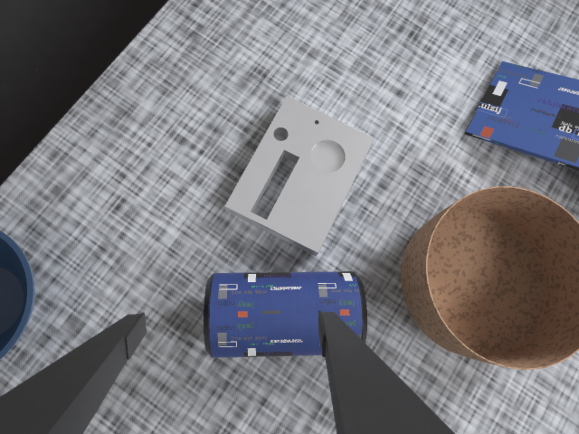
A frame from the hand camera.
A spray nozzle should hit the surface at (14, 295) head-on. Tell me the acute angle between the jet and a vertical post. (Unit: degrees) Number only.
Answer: 0
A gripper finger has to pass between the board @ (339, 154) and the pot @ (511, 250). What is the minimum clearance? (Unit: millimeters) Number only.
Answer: 71
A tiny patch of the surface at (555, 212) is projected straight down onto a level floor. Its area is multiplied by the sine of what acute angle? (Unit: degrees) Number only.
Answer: 1
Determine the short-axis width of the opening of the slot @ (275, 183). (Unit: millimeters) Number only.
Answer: 16
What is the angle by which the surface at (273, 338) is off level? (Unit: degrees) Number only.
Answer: 34
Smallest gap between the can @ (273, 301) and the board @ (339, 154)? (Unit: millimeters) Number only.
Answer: 20
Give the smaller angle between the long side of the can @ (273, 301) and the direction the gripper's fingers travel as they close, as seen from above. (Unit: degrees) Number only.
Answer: 0
